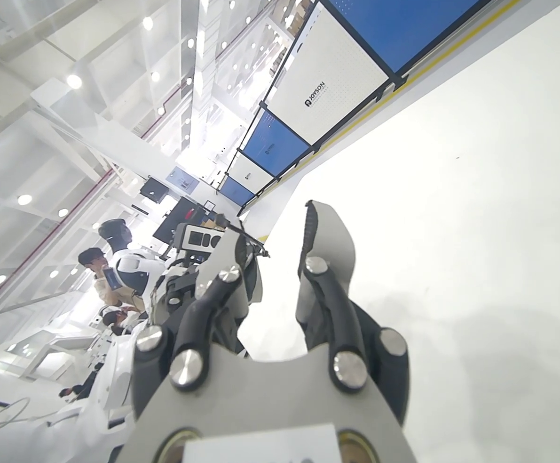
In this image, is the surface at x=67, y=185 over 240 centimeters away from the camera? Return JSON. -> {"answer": true}
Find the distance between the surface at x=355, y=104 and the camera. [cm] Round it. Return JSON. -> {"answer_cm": 246}
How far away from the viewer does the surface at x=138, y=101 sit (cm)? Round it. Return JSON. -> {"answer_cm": 593}
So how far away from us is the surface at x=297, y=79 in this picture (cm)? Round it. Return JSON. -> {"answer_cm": 245}
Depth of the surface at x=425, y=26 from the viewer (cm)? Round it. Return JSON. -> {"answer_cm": 166}
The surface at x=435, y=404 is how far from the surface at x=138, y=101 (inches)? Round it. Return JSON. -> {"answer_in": 322}
